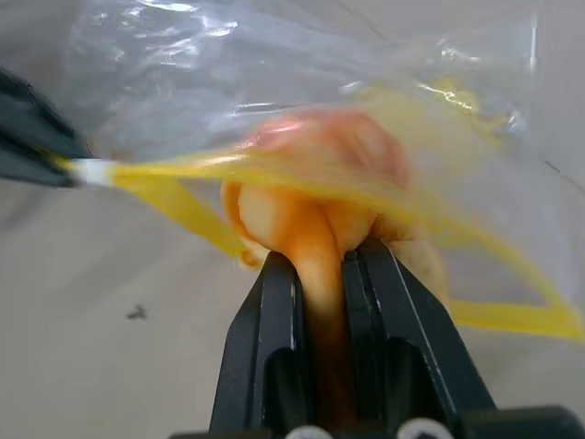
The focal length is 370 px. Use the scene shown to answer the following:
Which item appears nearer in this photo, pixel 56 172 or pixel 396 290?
pixel 396 290

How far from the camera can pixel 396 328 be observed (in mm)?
61

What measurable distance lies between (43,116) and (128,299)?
0.267 ft

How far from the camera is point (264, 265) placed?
0.077m

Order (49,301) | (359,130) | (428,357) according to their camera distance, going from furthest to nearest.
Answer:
(49,301), (359,130), (428,357)

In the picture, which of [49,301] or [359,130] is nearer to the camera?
[359,130]

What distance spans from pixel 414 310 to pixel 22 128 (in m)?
0.122

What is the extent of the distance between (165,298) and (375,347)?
0.118m

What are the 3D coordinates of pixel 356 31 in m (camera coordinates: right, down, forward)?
(0.039, -0.113, 0.221)

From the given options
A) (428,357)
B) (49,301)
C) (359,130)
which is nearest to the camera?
(428,357)

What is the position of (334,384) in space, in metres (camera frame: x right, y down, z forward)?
(0.007, 0.029, 0.064)

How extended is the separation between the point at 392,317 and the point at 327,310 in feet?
0.038

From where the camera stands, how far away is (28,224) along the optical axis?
177mm

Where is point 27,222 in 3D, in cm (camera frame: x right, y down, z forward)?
(-13.0, 0.1, 17.7)

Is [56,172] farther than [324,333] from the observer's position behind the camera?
Yes

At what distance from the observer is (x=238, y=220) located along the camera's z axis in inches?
3.42

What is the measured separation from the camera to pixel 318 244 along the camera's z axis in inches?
2.85

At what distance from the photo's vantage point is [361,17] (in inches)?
8.97

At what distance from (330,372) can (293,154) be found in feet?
0.146

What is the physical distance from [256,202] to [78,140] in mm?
81

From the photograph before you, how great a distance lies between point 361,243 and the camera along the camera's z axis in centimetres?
8.2

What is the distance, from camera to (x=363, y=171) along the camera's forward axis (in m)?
0.085

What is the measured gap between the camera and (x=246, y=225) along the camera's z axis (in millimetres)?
85
